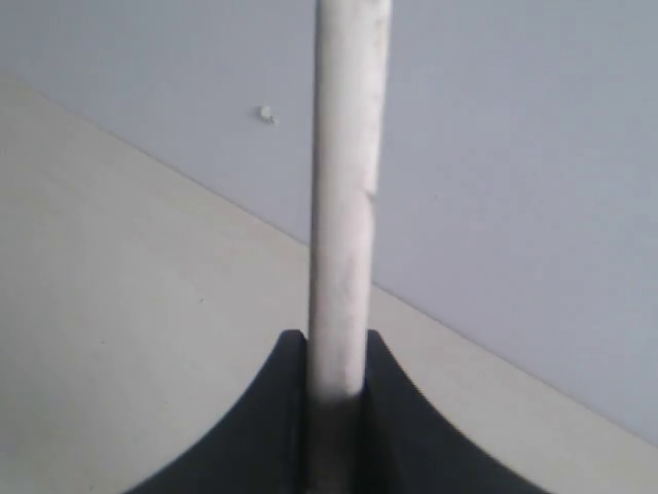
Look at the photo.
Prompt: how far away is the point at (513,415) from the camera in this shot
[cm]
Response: 43.2

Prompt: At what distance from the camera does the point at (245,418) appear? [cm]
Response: 8.0

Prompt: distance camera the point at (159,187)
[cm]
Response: 58.8

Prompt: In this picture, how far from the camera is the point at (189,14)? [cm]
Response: 44.9

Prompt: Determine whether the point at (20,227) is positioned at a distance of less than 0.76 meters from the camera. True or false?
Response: True

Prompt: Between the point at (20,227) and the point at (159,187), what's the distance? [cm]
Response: 14.5

